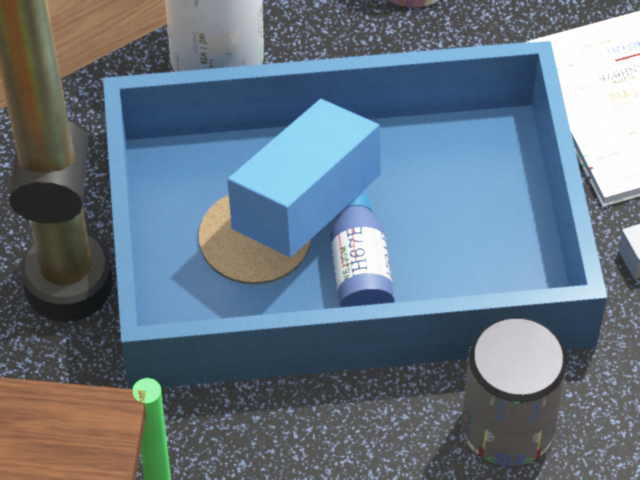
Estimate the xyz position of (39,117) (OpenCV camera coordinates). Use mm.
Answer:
(-202, -88, 1574)

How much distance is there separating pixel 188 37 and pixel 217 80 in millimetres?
54

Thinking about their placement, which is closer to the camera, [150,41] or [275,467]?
[275,467]

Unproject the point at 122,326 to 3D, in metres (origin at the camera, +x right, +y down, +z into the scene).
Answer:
(-0.153, 0.067, 1.690)

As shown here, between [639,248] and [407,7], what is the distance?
33.4cm

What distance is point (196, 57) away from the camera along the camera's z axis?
6.138 feet

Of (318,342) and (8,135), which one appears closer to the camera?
(318,342)

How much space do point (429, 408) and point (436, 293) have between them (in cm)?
10.7

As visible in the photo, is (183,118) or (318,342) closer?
(318,342)

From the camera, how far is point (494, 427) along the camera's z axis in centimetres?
165.9

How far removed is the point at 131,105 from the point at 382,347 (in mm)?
308

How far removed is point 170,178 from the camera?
185.8 centimetres

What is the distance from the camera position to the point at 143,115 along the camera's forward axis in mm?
1854

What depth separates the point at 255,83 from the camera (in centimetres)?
183.5

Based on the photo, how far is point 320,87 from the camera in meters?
1.849

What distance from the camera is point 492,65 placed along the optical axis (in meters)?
1.850

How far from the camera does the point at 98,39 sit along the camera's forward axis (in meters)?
3.109
